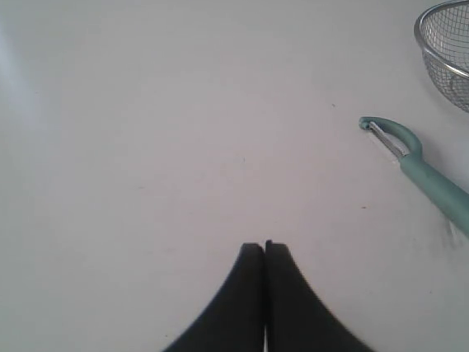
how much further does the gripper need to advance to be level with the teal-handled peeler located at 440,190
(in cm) 16.8
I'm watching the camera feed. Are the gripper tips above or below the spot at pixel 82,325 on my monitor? above
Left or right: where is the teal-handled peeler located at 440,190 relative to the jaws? right
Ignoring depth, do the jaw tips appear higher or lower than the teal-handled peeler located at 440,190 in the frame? lower
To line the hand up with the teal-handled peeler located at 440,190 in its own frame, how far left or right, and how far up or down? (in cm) right 12.9, then down 4.8
